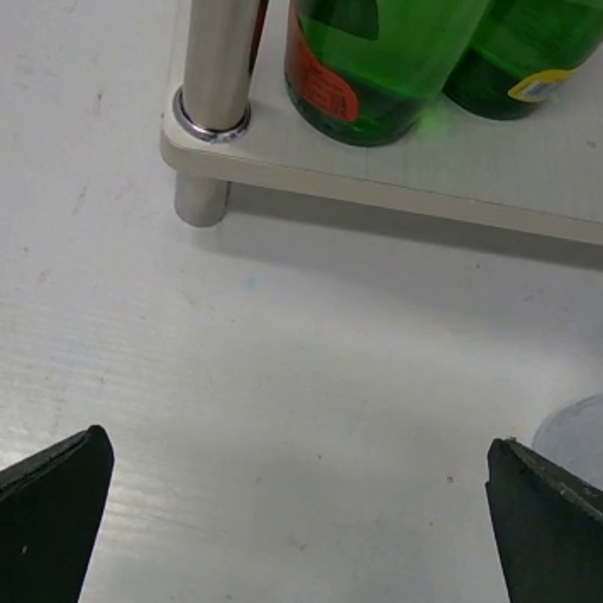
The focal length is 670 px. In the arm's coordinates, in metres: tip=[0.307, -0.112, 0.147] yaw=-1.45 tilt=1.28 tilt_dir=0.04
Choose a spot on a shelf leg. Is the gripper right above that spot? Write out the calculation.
Shelf leg: at (219, 48)
Spot straight below the gripper: (217, 534)
Offset right in the picture ≈ -0.025 m
Offset up in the picture ≈ 0.144 m
Picture right, in the arm's axes = (cos(yaw), sin(yaw)) = (cos(-1.45), sin(-1.45)) = (0.121, -0.993)
Picture up, in the arm's axes = (-sin(yaw), cos(yaw)) = (0.993, 0.121)
Move = offset right × picture right + offset up × picture up = -0.025 × (0.121, -0.993) + 0.144 × (0.993, 0.121) = (0.140, 0.042) m
Goal = tip + move = (0.307, -0.112) + (0.140, 0.042) = (0.447, -0.070) m
Distance to move = √(0.140² + 0.042²) = 0.146 m
Lined up (within 0.02 m)? 0.146 ≥ 0.02, so no
